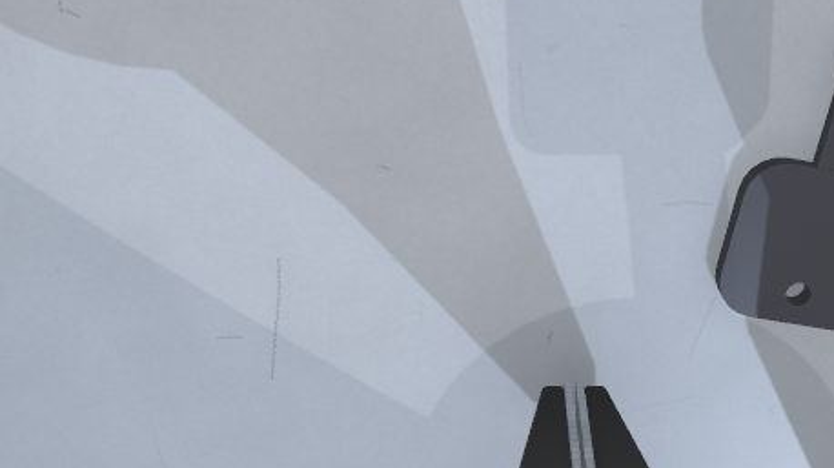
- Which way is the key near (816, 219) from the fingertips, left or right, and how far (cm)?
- right: 3.7cm
